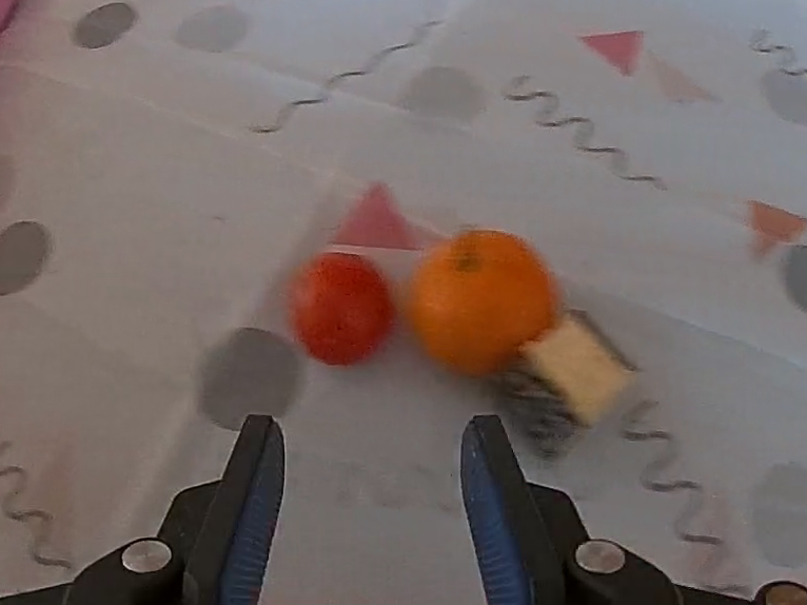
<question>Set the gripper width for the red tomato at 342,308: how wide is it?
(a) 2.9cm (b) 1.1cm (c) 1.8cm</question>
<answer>a</answer>
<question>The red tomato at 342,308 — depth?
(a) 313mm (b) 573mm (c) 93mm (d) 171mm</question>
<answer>d</answer>
